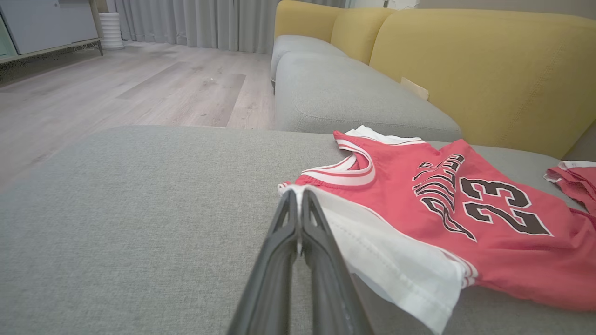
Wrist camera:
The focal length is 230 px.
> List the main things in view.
Gripper, red jersey, grey and yellow sofa, wood floor, curtain, cabinet
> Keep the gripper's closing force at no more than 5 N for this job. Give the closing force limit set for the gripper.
5 N
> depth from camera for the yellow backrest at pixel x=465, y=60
29.8in, roughly.
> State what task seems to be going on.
The gripper appears to be handling a piece of clothing on the sofa, perhaps to fold it or pick it up.
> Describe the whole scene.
A gripper reaches over a grey sofa seat where a red sports jersey with white trim and black lettering lies spread out. Yellow backrests line the sofa on the right. Behind it are a pale wooden floor, a grey curtain and part of a cabinet.
